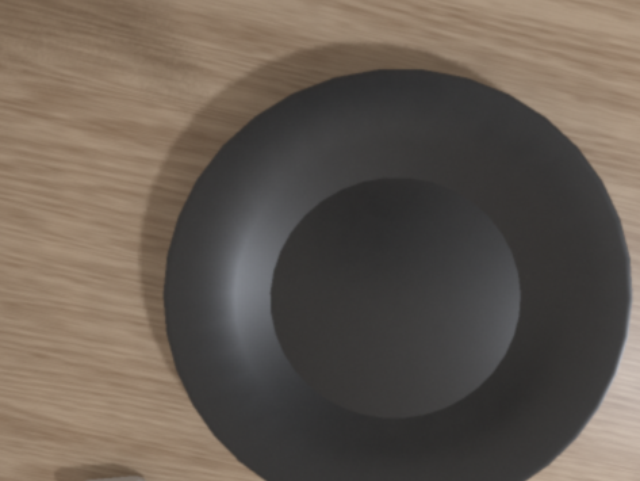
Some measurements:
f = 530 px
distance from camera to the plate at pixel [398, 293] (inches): 11.2
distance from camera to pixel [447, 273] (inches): 11.0
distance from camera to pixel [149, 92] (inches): 11.1
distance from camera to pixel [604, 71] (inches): 10.2
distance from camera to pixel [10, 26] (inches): 11.2
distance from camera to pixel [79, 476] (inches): 12.8
